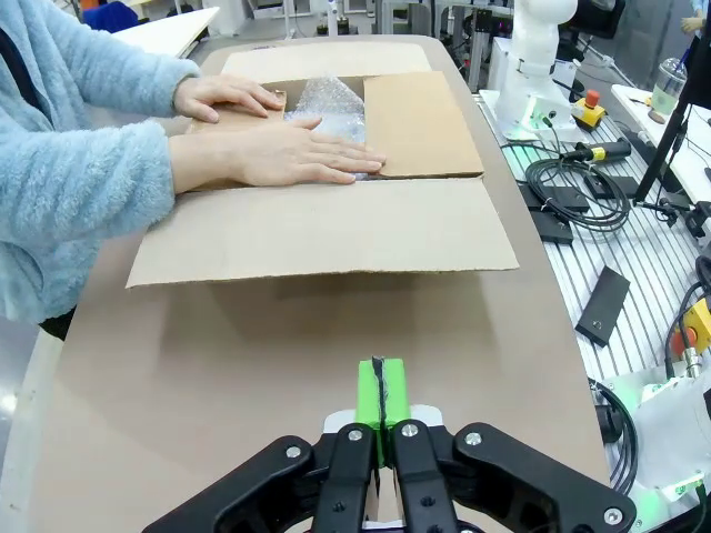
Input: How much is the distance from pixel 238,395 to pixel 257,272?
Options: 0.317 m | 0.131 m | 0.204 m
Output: 0.131 m
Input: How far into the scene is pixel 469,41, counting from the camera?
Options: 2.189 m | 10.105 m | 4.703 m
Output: 2.189 m
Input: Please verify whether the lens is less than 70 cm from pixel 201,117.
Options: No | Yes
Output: Yes
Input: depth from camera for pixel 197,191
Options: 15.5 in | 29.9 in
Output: 15.5 in
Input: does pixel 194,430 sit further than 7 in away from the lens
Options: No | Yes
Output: Yes
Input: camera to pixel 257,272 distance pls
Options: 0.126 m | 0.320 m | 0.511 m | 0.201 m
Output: 0.320 m
